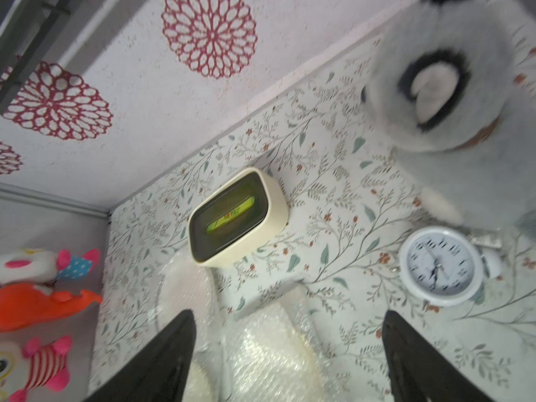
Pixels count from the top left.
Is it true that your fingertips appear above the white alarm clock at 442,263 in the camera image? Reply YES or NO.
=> NO
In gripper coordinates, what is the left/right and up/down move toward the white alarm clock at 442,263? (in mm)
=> right 179 millimetres, down 96 millimetres
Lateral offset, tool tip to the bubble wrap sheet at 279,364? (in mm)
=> left 18 millimetres
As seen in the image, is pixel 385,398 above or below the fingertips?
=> below
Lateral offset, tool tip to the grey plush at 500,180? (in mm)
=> right 199 millimetres
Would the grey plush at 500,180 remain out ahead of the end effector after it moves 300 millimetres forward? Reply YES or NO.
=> NO
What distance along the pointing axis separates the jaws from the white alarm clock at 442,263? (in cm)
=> 14.4 centimetres
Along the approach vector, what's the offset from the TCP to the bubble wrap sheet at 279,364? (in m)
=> 0.149 metres
